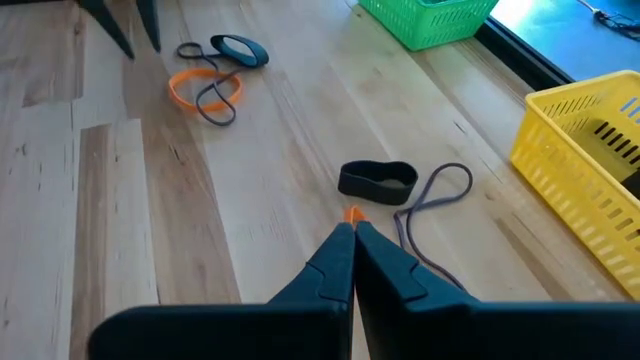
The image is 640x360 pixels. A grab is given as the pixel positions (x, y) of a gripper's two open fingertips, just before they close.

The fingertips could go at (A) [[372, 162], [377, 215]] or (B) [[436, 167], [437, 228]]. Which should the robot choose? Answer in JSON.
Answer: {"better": "A", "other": "misses"}

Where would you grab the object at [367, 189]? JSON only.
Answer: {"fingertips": [[362, 210], [392, 160]]}

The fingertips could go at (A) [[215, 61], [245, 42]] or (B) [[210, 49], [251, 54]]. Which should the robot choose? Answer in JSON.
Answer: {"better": "A", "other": "finger_hits_object"}

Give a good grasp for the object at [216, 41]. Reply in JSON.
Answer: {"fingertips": [[222, 75], [269, 42]]}

